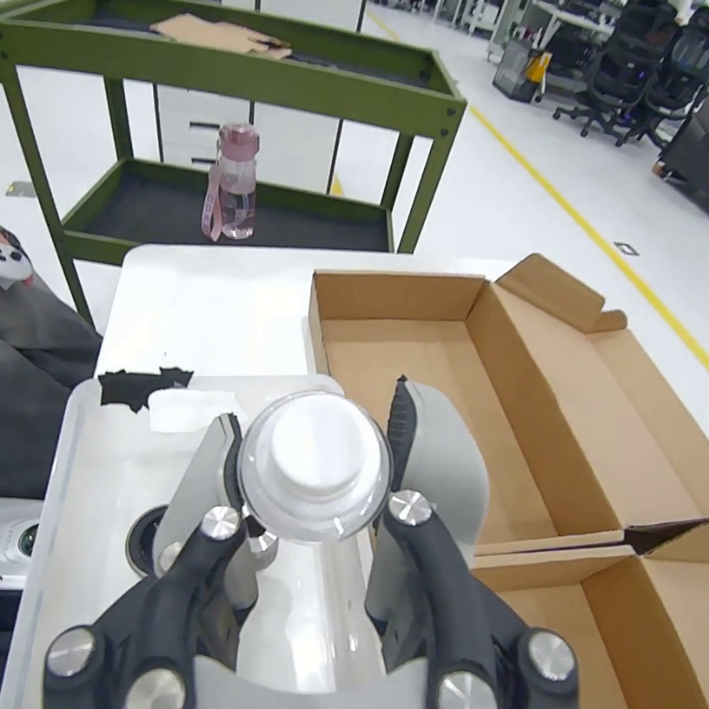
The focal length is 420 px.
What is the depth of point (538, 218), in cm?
211.5
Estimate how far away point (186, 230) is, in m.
0.896
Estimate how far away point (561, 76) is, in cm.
351.1
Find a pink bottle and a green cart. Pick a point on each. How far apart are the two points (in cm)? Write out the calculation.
Pink bottle: at (231, 183), depth ≈ 83.4 cm
Green cart: at (203, 69), depth ≈ 53.4 cm
Offset across the image ≈ 3.3 cm
Depth offset = 83.4 - 53.4 = 30.0 cm
Distance = √(offset across the image² + depth offset²) = √(3.3² + 30.0²) = 30.2 cm
